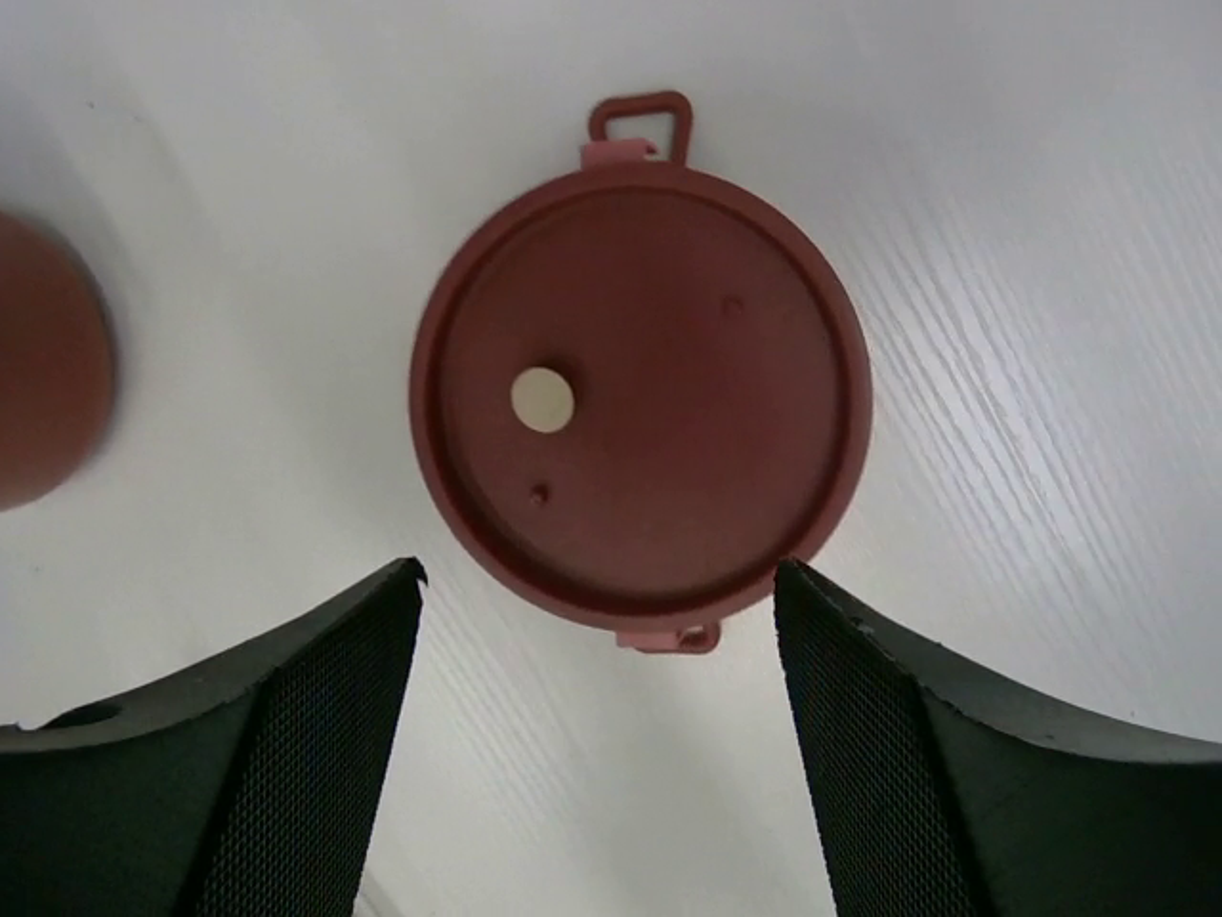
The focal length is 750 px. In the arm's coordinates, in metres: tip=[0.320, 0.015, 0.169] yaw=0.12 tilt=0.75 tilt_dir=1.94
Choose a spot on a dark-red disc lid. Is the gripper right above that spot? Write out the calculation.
Dark-red disc lid: at (697, 453)
Where the gripper would land: (663, 484)
Gap right in the image ≈ 0.011 m
Gap up in the image ≈ 0.011 m
Image right, in the arm's axes = (cos(yaw), sin(yaw)) = (cos(0.12), sin(0.12)) = (0.993, 0.120)
Image up, in the arm's axes = (-sin(yaw), cos(yaw)) = (-0.120, 0.993)
Move = gap right * image right + gap up * image up = 0.011 * (0.993, 0.120) + 0.011 * (-0.120, 0.993) = (0.010, 0.012) m
Goal = tip + move = (0.320, 0.015) + (0.010, 0.012) = (0.330, 0.027) m
Distance to move = sqrt(0.010^2 + 0.012^2) = 0.016 m
Lined up (within 0.02 m)? 0.016 < 0.02, so yes
